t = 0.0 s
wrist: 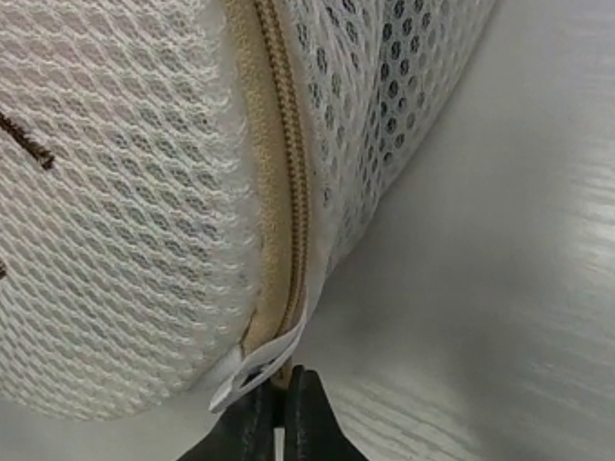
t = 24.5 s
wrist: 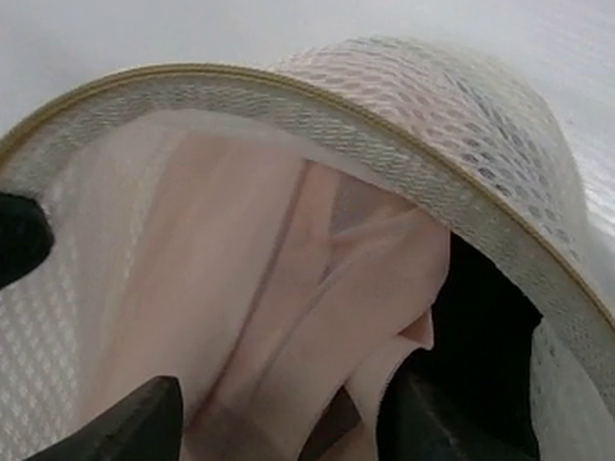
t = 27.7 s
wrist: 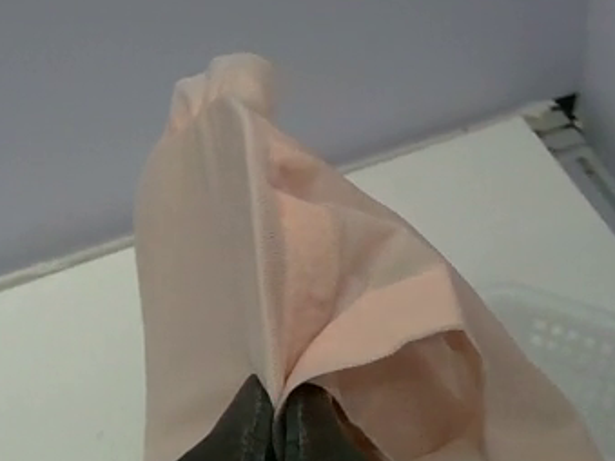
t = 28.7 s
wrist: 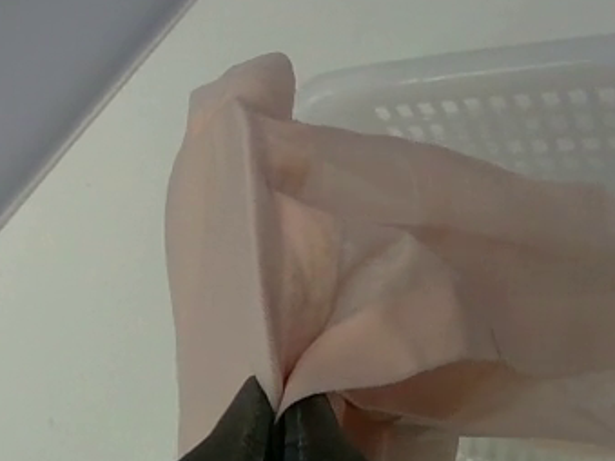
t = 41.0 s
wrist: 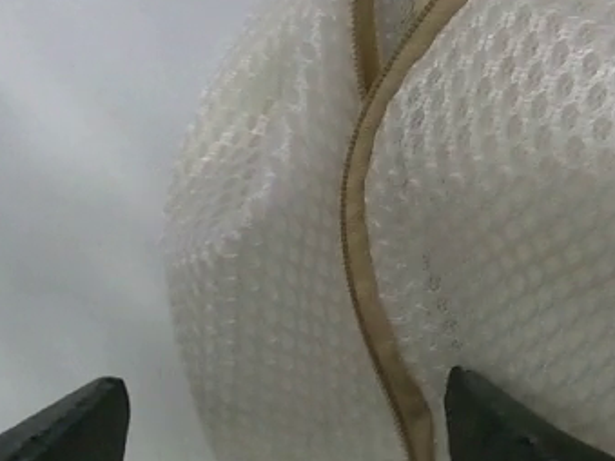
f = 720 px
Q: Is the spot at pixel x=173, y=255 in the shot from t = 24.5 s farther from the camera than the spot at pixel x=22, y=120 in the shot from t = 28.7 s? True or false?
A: False.
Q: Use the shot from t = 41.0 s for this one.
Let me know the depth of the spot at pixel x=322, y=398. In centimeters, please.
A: Around 16.8 cm.
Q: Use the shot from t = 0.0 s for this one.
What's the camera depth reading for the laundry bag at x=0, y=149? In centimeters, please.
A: Around 12.0 cm.
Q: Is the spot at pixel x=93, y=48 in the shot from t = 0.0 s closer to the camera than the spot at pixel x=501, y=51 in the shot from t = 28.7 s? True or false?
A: True.
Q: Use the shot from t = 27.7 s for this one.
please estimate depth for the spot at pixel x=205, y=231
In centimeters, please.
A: Around 17.4 cm.
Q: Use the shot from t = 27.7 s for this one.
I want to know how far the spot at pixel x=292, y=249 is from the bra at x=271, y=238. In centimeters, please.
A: Around 0.5 cm.
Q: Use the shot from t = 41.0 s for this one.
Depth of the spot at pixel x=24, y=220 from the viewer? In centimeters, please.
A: Around 21.4 cm.
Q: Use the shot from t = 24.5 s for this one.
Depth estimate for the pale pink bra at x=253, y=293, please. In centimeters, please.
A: Around 14.0 cm.
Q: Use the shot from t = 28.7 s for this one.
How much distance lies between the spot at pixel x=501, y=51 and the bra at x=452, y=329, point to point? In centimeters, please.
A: Around 16.5 cm.
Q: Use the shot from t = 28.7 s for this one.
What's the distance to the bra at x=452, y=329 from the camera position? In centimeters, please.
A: Around 14.8 cm.
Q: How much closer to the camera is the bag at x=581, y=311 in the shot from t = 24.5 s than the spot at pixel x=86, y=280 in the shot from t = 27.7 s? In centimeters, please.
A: 56.1 cm.
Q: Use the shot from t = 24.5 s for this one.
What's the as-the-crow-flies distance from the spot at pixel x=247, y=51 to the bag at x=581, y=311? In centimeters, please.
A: Around 21.3 cm.
